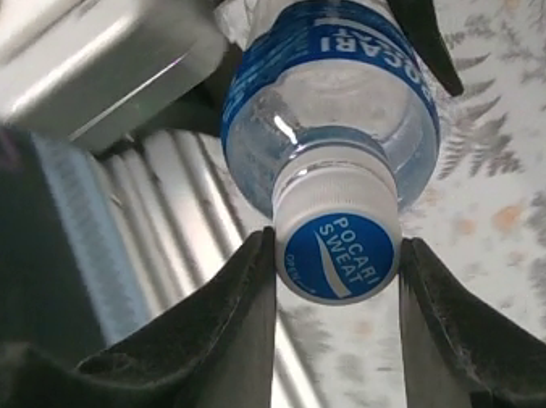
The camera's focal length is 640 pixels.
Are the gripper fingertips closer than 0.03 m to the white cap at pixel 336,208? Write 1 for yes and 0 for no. 1
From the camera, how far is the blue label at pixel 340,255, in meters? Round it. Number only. 0.14
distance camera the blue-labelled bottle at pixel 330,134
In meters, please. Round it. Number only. 0.16
